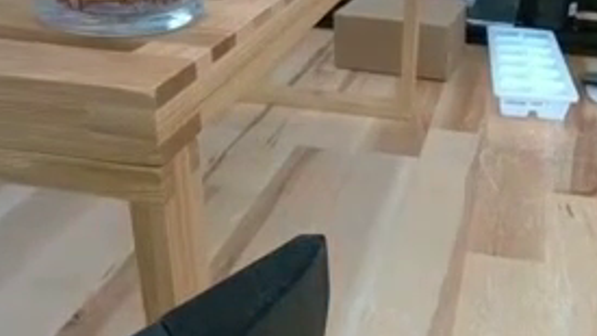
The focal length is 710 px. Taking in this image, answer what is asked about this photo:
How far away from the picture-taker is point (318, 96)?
582mm

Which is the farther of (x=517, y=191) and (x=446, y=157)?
(x=446, y=157)

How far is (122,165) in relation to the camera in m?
0.16

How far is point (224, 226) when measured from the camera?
16.43 inches

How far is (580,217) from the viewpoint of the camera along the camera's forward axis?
0.42 m

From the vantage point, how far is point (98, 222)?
0.43 m

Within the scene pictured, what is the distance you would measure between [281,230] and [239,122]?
0.505ft

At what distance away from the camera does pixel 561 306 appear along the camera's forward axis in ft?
1.12

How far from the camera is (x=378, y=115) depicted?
553 mm

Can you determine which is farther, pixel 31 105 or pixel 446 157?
pixel 446 157

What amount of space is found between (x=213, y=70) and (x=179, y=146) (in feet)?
0.08

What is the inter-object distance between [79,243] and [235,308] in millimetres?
344

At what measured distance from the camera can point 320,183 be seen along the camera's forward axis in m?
0.46

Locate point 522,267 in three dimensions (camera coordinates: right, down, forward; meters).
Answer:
(0.122, 0.055, 0.373)

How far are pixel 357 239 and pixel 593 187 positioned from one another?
173 millimetres

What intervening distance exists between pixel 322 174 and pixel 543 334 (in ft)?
0.64

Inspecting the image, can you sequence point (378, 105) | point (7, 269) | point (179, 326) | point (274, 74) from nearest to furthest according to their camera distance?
point (179, 326) < point (7, 269) < point (378, 105) < point (274, 74)

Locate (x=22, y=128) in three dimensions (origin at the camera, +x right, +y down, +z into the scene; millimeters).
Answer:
(-58, -9, 163)

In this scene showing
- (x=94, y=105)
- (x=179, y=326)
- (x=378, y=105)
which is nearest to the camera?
(x=179, y=326)

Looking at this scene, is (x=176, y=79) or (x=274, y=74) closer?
(x=176, y=79)

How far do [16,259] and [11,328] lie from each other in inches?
2.29

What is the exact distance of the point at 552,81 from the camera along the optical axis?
1.853 ft

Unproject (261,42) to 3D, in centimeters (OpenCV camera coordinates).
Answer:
(-1.0, -3.6, 20.6)
